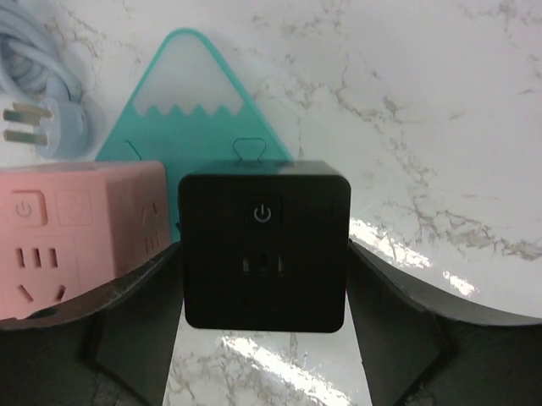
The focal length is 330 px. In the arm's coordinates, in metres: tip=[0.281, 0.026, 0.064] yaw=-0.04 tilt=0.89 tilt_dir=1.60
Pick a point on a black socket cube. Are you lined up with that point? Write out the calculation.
Black socket cube: at (264, 254)
Where the gripper would land if it went straight down: (265, 249)
Error right in the image: about 0.002 m
Error up in the image: about 0.001 m
Image right, in the arm's axes = (cos(yaw), sin(yaw)) = (cos(-0.04), sin(-0.04)) = (0.999, -0.040)
Image up, in the arm's axes = (-sin(yaw), cos(yaw)) = (0.040, 0.999)
Move = error right * image right + error up * image up = 0.002 * (0.999, -0.040) + 0.001 * (0.040, 0.999) = (0.002, 0.001) m
New position = tip + move = (0.281, 0.026) + (0.002, 0.001) = (0.283, 0.027) m
Length of the move = sqrt(0.002^2 + 0.001^2) = 0.002 m
Lined up (within 0.02 m)? 0.002 < 0.02, so yes
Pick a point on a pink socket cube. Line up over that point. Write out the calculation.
Pink socket cube: at (76, 228)
Where the gripper would land if it went straight down: (265, 249)
Error right in the image: about -0.068 m
Error up in the image: about 0.011 m
Image right, in the arm's axes = (cos(yaw), sin(yaw)) = (cos(-0.04), sin(-0.04)) = (0.999, -0.040)
Image up, in the arm's axes = (-sin(yaw), cos(yaw)) = (0.040, 0.999)
Move = error right * image right + error up * image up = -0.068 * (0.999, -0.040) + 0.011 * (0.040, 0.999) = (-0.067, 0.014) m
New position = tip + move = (0.281, 0.026) + (-0.067, 0.014) = (0.214, 0.040) m
Length of the move = sqrt((-0.067)^2 + 0.014^2) = 0.068 m
Already lined up (within 0.02 m)? 0.068 >= 0.02, so no
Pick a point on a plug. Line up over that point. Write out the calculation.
Plug: at (34, 123)
Where the gripper would land if it went straight down: (265, 249)
Error right in the image: about -0.137 m
Error up in the image: about 0.069 m
Image right, in the arm's axes = (cos(yaw), sin(yaw)) = (cos(-0.04), sin(-0.04)) = (0.999, -0.040)
Image up, in the arm's axes = (-sin(yaw), cos(yaw)) = (0.040, 0.999)
Move = error right * image right + error up * image up = -0.137 * (0.999, -0.040) + 0.069 * (0.040, 0.999) = (-0.134, 0.074) m
New position = tip + move = (0.281, 0.026) + (-0.134, 0.074) = (0.147, 0.100) m
Length of the move = sqrt((-0.134)^2 + 0.074^2) = 0.153 m
Already lined up (within 0.02 m)? 0.153 >= 0.02, so no
